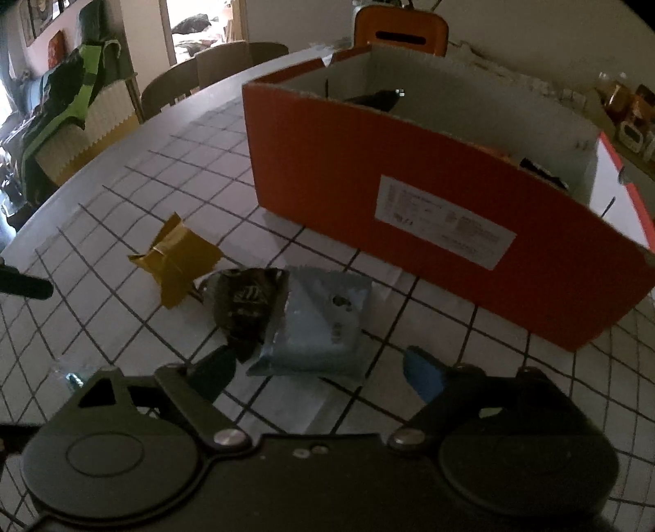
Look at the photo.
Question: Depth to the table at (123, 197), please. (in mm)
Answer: about 269 millimeters

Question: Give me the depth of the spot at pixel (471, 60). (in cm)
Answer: about 60.4 centimeters

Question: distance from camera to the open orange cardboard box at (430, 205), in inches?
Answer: about 6.0 inches

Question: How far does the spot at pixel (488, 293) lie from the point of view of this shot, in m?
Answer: about 0.178 meters

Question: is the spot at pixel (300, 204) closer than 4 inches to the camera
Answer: no

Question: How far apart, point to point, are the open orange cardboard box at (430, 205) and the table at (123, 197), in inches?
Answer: about 11.8 inches

